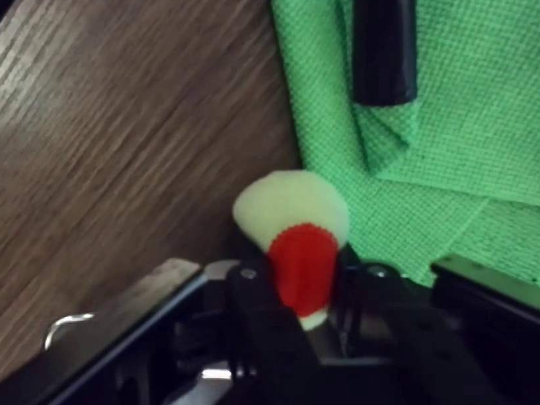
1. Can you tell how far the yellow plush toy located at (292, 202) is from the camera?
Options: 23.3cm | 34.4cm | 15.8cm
15.8cm
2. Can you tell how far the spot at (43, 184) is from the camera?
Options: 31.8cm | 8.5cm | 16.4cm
16.4cm
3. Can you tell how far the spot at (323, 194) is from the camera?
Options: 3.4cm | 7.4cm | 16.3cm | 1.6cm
16.3cm
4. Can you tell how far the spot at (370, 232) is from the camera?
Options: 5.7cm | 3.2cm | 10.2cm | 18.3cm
18.3cm
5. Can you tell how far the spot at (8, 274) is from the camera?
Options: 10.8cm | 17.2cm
17.2cm
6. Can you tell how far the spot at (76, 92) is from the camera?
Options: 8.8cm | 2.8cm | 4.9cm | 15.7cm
15.7cm
